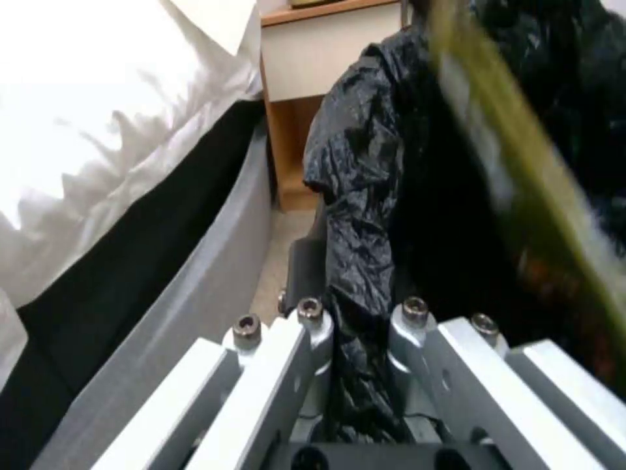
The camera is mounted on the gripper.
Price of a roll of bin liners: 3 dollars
**Question:** Could you figure out which of the crinkly black bag near (366, 195) and the spot at pixel (274, 22) is farther away?
**Answer:** spot at pixel (274, 22)

**Question:** Give the depth of the spot at pixel (316, 141) relative to the camera. Use mm. Number only.
**Answer:** 125

**Question:** The spot at pixel (21, 166) nearer to the lens than the spot at pixel (621, 87)? Answer yes or no.
**Answer:** no

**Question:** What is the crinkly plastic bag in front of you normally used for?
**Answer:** A bag like that is normally used for holding rubbish.

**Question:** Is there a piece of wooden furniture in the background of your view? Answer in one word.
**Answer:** Yes

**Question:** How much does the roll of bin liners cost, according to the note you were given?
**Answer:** The roll of bin liners costs 3 dollars.

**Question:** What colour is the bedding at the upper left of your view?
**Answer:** The bedding is white.

